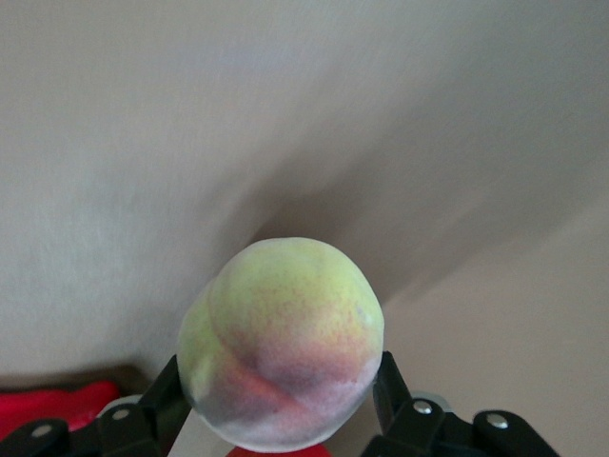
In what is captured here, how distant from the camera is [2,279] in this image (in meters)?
0.176

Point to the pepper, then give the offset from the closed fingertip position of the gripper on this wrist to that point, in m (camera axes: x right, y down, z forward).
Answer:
(58, 406), offset (-0.112, 0.027, 0.016)

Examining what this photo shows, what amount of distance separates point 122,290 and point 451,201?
0.165 m

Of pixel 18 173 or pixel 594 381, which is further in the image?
pixel 594 381

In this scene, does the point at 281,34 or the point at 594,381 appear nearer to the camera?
the point at 281,34

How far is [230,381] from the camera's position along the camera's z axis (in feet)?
0.394

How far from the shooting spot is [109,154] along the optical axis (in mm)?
159

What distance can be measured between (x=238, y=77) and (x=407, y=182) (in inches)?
3.40

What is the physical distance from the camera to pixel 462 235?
0.178 metres

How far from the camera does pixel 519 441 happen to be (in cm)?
9.2

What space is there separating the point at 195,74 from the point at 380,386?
0.467 feet

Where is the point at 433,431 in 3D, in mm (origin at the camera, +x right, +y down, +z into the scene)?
(34, 54, 97)

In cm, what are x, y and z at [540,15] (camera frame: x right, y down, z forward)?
(9.5, -8.7, 14.7)

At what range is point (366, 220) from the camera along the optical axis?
0.173 meters

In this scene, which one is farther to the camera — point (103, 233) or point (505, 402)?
point (505, 402)

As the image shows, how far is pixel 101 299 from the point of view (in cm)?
18.2

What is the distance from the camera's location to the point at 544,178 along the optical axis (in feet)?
0.556

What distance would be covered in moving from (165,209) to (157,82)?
0.055 meters
